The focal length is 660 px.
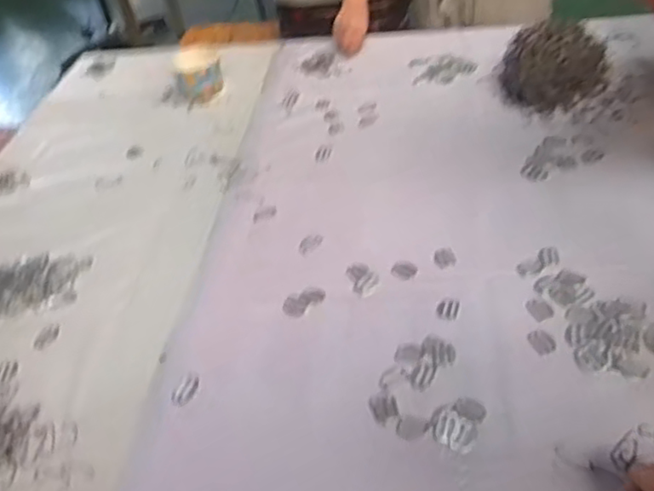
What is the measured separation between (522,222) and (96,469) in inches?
23.80

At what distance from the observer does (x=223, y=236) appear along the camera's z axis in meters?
0.95

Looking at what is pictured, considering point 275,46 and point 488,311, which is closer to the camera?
point 488,311

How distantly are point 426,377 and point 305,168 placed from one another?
1.480 feet

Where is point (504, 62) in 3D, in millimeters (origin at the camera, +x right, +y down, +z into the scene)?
(316, -325, 1161)

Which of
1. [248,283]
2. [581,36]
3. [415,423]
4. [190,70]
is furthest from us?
[190,70]

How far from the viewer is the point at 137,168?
3.638 feet

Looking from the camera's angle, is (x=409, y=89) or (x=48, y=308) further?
(x=409, y=89)

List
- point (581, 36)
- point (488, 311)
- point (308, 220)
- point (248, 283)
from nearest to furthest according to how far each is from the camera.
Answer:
point (488, 311), point (248, 283), point (308, 220), point (581, 36)

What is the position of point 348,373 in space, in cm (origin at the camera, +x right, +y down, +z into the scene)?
(2.5, 14.0, 73.3)

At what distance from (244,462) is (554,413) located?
12.35 inches

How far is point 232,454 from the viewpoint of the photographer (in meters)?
0.68

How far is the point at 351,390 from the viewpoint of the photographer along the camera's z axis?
71.7 cm

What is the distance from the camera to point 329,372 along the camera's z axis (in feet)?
2.42

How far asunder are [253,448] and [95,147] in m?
0.72

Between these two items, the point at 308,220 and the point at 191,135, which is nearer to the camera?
the point at 308,220

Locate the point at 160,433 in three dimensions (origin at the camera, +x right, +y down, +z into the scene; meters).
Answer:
(-0.175, 0.198, 0.713)

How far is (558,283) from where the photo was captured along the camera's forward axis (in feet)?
2.61

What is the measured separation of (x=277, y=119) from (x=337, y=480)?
2.314 ft

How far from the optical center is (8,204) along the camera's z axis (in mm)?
1077

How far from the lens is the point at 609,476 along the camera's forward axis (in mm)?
603

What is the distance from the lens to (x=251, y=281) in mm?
869

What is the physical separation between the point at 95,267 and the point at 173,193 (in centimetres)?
17.8
